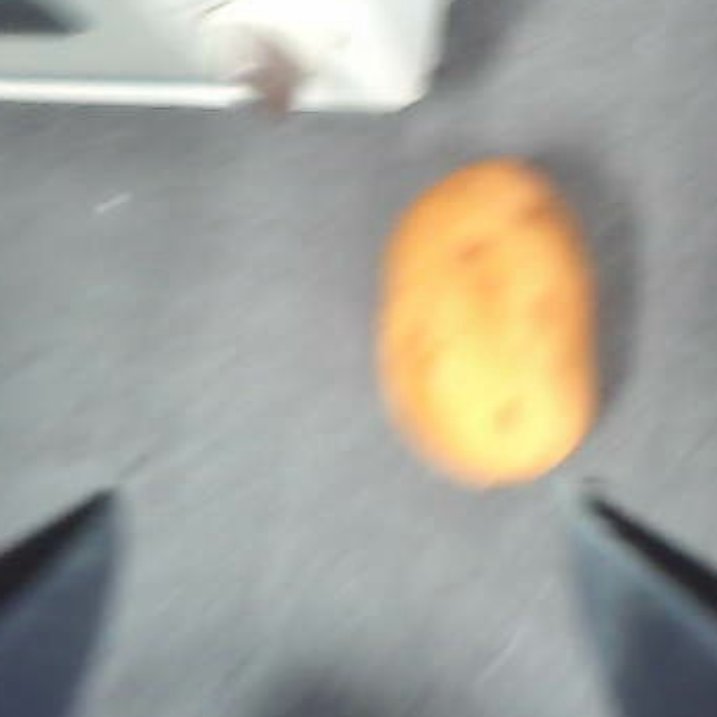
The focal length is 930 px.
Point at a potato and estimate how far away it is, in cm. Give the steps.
Location: (484, 321)
Edges: (378, 325), (595, 319)
Size in pixels = √((595 - 378)² + (325 - 319)²) = 217 px
Actual size ≈ 6.4 cm
Distance = focal length × actual size / size in pixels = 930 × 6.4 / 217 = 27.4 cm
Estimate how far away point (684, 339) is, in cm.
28.9
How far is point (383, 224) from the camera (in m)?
0.328
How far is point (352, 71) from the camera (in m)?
0.281
